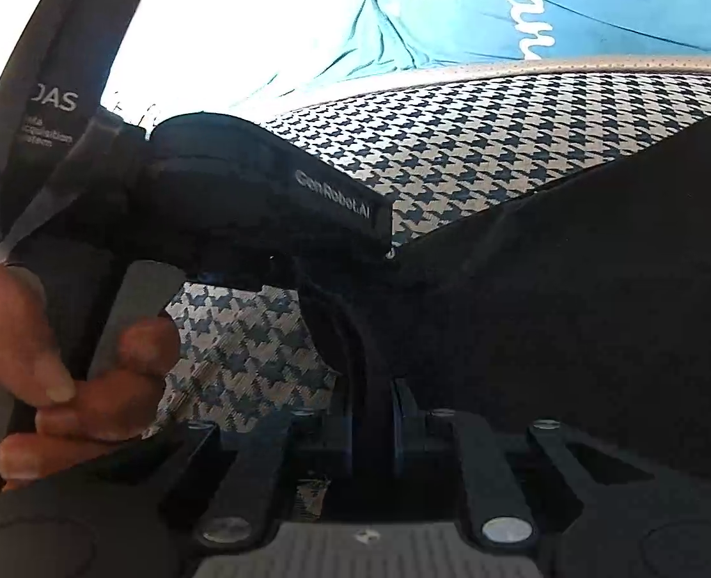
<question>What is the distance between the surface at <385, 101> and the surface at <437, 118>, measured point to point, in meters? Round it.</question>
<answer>0.09 meters</answer>
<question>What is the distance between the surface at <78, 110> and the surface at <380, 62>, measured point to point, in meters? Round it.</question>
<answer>0.47 meters</answer>
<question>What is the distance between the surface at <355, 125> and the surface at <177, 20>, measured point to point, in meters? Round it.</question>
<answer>1.20 meters</answer>
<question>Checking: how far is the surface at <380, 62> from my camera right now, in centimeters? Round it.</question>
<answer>51 centimeters</answer>
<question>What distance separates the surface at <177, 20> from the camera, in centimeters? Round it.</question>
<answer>125 centimeters</answer>
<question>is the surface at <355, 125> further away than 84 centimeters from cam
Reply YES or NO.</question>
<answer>NO</answer>
